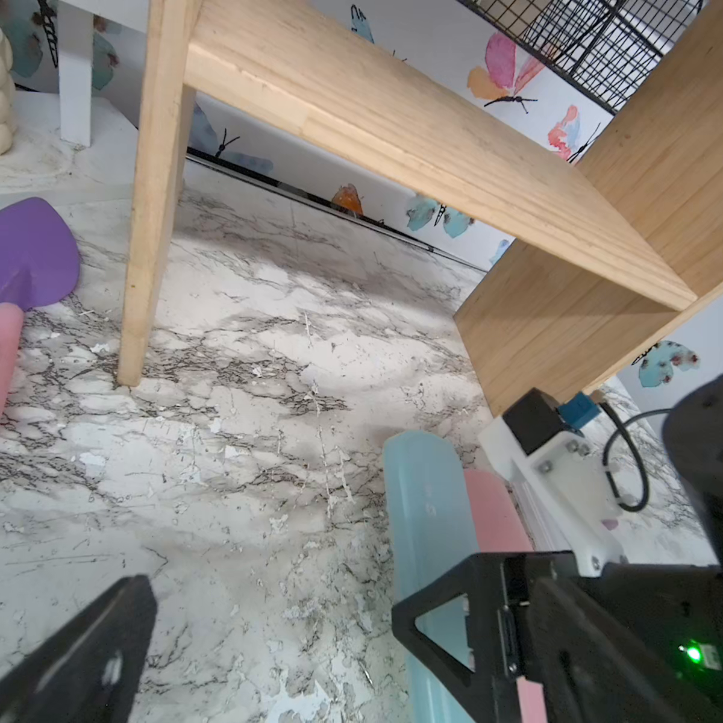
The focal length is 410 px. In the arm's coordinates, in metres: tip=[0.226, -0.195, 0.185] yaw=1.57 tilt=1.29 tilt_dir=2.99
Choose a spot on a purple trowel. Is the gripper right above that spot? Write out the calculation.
Purple trowel: pixel (20, 250)
Going straight down, the gripper lands at: (188, 706)
Offset right in the image ≈ -0.193 m
Offset up in the image ≈ 0.248 m
Image right, in the arm's axes = (cos(yaw), sin(yaw)) = (cos(1.57), sin(1.57)) = (0.001, 1.000)
Image up, in the arm's axes = (-sin(yaw), cos(yaw)) = (-1.000, 0.001)
Move = offset right * image right + offset up * image up = -0.193 * (0.001, 1.000) + 0.248 * (-1.000, 0.001) = (-0.248, -0.193) m
New position = tip + move = (0.226, -0.195) + (-0.248, -0.193) = (-0.022, -0.388) m
Distance to move = sqrt((-0.248)^2 + (-0.193)^2) = 0.314 m
Lined up (within 0.02 m)? 0.314 >= 0.02, so no
